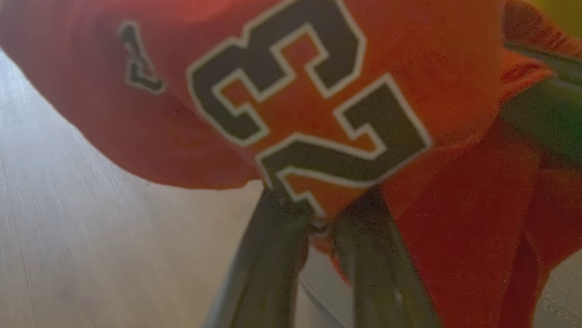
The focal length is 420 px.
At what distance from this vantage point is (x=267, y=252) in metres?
0.080

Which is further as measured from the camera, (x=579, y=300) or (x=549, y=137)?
(x=579, y=300)

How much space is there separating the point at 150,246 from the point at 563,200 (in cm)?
96.0

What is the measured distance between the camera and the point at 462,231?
12.5 cm

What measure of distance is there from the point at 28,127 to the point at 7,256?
2.391ft

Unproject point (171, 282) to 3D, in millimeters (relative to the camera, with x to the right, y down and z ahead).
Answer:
(-230, 228, 893)

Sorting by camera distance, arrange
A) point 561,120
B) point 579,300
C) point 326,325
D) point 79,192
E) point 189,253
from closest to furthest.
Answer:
point 561,120, point 579,300, point 326,325, point 189,253, point 79,192

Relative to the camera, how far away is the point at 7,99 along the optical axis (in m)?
1.801

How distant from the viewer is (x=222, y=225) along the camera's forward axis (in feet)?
3.412

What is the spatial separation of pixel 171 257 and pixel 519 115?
0.919 metres

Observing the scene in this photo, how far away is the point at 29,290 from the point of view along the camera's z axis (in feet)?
2.942

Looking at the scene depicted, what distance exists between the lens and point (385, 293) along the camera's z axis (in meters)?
0.070

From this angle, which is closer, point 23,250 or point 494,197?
point 494,197

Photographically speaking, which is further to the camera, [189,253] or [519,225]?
[189,253]

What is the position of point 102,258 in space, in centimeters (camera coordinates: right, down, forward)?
(-39.4, 19.4, 96.2)

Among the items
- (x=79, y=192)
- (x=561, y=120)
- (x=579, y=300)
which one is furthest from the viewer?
(x=79, y=192)

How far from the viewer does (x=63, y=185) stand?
1222mm

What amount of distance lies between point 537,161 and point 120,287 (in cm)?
89.6

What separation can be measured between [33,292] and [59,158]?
0.571 metres

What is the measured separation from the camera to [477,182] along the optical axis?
124 millimetres

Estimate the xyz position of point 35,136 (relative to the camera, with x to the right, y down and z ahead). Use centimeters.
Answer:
(-85.5, -9.5, 149.0)

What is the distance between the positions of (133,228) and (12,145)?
69.6 centimetres

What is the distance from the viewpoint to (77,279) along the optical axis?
91.5 centimetres
